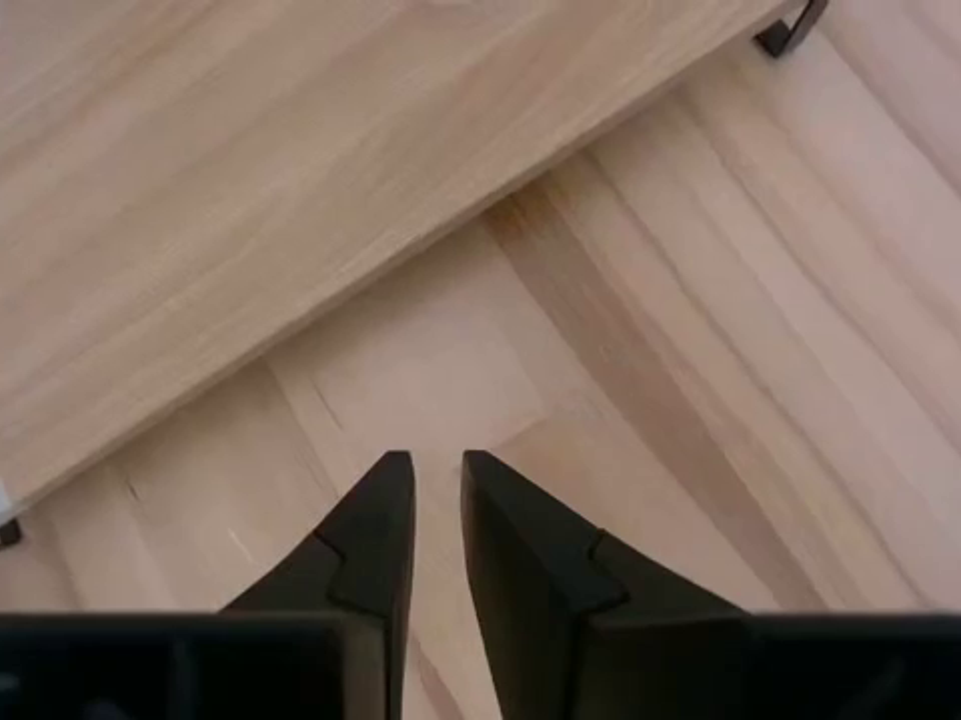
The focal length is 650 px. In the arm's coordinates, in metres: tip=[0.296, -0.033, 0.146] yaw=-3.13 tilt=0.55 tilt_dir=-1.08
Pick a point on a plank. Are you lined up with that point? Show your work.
Plank: pixel (195, 173)
Spot straight below the gripper: (521, 458)
Offset right in the picture ~ -0.123 m
Offset up in the picture ~ 0.113 m
Picture right, in the arm's axes = (cos(yaw), sin(yaw)) = (cos(-3.13), sin(-3.13)) = (-1.000, -0.012)
Picture up, in the arm's axes = (-sin(yaw), cos(yaw)) = (0.012, -1.000)
Move = offset right * picture right + offset up * picture up = -0.123 * (-1.000, -0.012) + 0.113 * (0.012, -1.000) = (0.124, -0.112) m
Goal = tip + move = (0.296, -0.033) + (0.124, -0.112) = (0.420, -0.145) m
Distance to move = sqrt(0.124**2 + (-0.112)**2) = 0.167 m
Lined up (within 0.02 m)? 0.167 >= 0.02, so no
